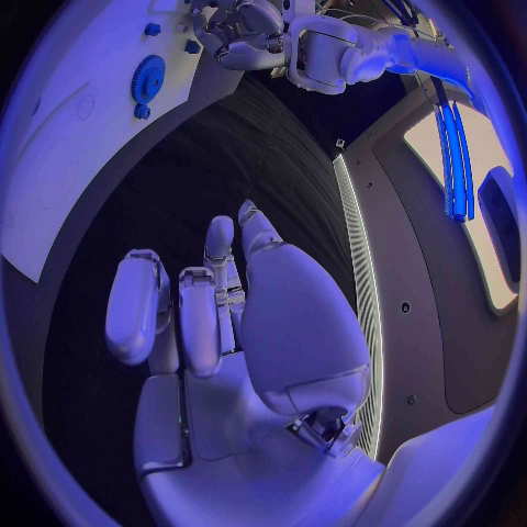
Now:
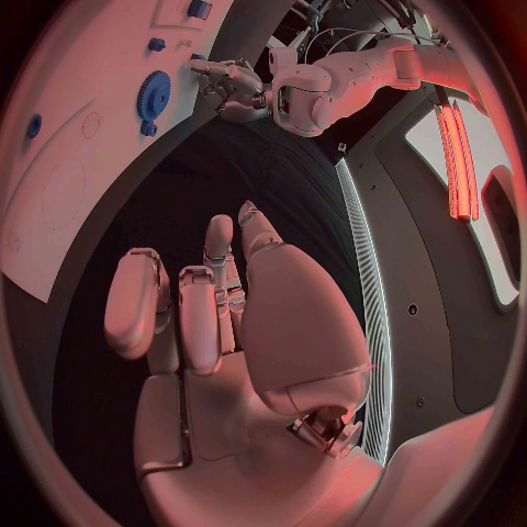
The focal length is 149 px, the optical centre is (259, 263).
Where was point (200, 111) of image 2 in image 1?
[196, 96]
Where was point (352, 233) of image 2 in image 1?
[347, 229]
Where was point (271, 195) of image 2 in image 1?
[267, 187]
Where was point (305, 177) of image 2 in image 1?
[302, 171]
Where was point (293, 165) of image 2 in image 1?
[290, 158]
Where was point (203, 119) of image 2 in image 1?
[200, 105]
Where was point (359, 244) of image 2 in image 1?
[354, 239]
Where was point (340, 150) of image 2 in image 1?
[338, 147]
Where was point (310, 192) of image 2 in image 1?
[306, 186]
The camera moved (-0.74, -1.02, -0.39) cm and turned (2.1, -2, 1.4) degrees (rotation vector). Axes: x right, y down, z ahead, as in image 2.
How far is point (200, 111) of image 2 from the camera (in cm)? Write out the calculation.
Same point in image 1: (196, 96)
Lens distortion: too large to triangulate
Estimated depth ≈ 29.2 cm
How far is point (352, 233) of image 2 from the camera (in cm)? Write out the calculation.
Same point in image 1: (347, 229)
Lens distortion: too large to triangulate
Estimated depth ≈ 164.7 cm
